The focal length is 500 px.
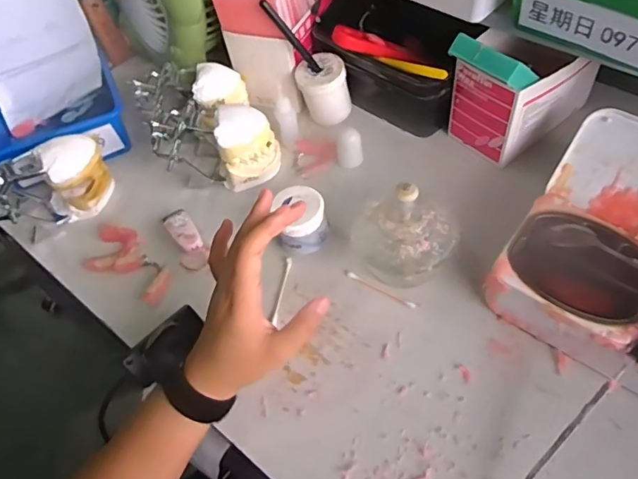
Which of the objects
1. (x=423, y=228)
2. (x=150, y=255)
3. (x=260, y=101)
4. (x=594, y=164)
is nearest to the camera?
(x=423, y=228)

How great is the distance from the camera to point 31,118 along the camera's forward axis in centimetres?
66.2

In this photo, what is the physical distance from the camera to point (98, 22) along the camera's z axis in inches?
26.65

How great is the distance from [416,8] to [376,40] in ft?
0.307

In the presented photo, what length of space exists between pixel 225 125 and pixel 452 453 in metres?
0.365

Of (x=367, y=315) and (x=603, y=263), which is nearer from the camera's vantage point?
(x=603, y=263)

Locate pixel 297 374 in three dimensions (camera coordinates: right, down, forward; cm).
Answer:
(-1.7, 11.4, 42.5)

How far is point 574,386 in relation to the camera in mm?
386

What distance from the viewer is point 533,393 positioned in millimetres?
391

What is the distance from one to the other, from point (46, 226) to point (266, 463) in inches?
13.81

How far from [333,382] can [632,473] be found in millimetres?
228

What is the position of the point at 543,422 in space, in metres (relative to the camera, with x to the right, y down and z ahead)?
(0.172, 0.140, 0.376)

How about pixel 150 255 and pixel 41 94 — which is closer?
pixel 150 255

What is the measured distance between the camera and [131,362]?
0.423m

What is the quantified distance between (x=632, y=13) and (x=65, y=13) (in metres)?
0.617

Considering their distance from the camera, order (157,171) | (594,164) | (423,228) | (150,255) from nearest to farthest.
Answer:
(423,228) → (594,164) → (150,255) → (157,171)

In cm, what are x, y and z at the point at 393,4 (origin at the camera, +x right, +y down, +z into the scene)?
(9.3, -29.0, 61.0)

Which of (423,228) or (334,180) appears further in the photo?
(334,180)

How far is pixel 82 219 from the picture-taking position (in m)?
0.557

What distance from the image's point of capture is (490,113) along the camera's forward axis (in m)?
0.496

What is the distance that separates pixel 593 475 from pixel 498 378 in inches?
3.60

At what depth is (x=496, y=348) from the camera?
0.418 meters

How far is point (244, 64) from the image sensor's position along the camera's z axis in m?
0.597
